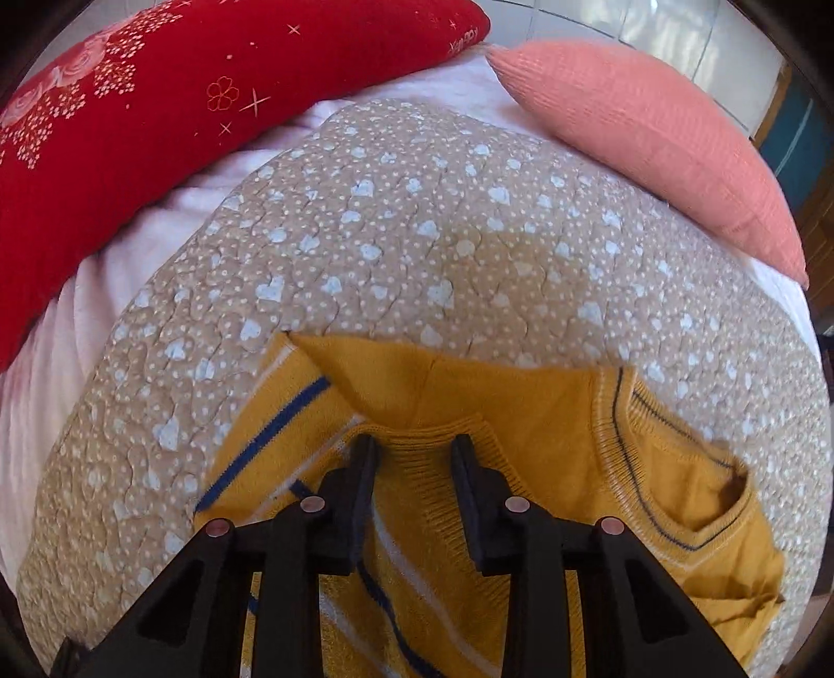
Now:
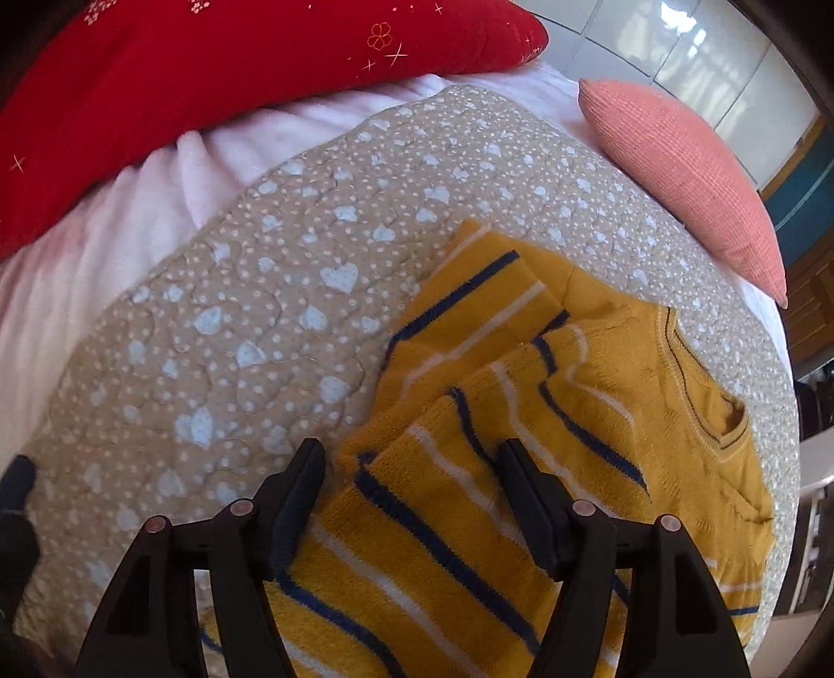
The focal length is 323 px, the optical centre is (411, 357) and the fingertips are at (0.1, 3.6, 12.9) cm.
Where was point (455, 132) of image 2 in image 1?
[317, 180]
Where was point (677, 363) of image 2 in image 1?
[627, 461]
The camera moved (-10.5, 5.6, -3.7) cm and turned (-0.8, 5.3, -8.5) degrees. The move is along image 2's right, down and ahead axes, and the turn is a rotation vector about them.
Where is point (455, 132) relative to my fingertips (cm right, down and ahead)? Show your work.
Match in image 1: (317, 180)
Lens distortion: too large to triangulate
Estimated depth ≈ 23.2 cm
Right of the camera ≈ 3.8 cm
Down from the camera ≈ -19.8 cm
From the fingertips = (right, down, depth) − fingertips = (3.8, -19.8, 23.2) − (0.1, 3.6, 12.9) = (3.7, -23.4, 10.3) cm
Is that point where the fingertips would close? no
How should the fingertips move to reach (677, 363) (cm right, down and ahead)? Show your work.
Match in image 1: (627, 461)
Lens distortion: too large to triangulate
Estimated depth ≈ 15.4 cm
Right of the camera ≈ 17.0 cm
Down from the camera ≈ 0.4 cm
From the fingertips = (right, down, depth) − fingertips = (17.0, 0.4, 15.4) − (0.1, 3.6, 12.9) = (16.9, -3.2, 2.5) cm
Is that point where the fingertips would close? no
